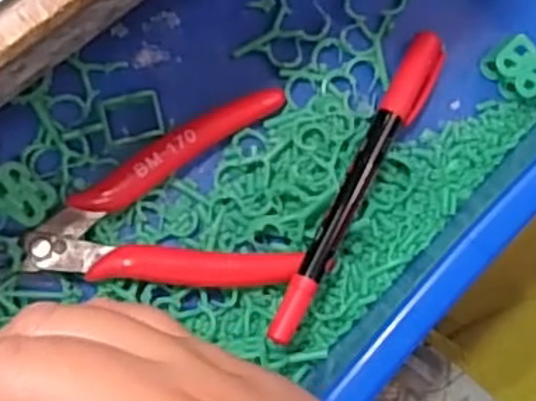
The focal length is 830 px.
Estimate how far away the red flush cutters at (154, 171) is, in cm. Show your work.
Edges: (24, 253), (302, 253)
Physical size ≈ 10.7 cm
Size in the image = 302 − 24 = 278 px
Depth = focal length × physical size / size in the image = 830 × 10.7 / 278 = 31.9 cm
